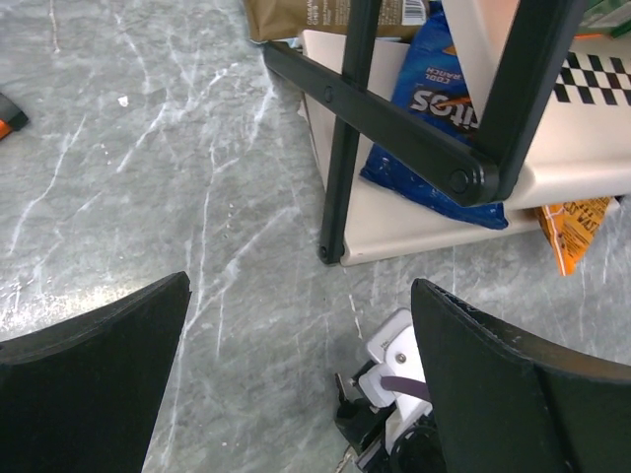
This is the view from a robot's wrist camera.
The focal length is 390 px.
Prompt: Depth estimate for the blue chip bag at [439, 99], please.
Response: 40.9 cm

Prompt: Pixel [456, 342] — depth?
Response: 10.0 cm

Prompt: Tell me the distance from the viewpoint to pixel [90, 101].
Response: 33.9 cm

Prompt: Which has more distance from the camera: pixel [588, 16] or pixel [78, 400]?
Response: pixel [588, 16]

